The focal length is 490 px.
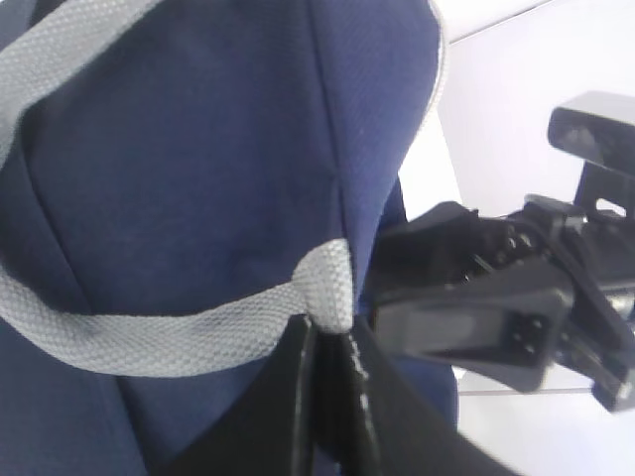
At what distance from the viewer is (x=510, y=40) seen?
35.99 inches

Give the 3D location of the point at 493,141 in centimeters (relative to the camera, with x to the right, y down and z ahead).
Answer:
(34.1, -15.6, 94.9)

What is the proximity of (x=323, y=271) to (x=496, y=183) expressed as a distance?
92.2 cm

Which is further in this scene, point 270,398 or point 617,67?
point 617,67

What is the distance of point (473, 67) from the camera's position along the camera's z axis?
3.132 feet

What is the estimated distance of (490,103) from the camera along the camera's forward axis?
94.5cm

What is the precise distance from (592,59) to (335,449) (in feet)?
3.07

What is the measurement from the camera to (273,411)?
0.08 m

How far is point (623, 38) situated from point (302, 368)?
94.3cm

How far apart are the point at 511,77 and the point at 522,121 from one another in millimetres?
84

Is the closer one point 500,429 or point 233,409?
point 233,409

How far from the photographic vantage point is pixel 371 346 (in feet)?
0.32

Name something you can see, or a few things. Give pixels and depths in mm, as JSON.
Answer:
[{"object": "grey webbing handle", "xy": [318, 292], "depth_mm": 108}]

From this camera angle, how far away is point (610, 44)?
823mm

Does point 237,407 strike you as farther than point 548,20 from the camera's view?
No

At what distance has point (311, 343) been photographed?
0.328 feet

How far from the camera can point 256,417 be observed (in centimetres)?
7.4

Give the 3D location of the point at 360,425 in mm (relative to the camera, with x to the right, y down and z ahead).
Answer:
(7, 31, 75)
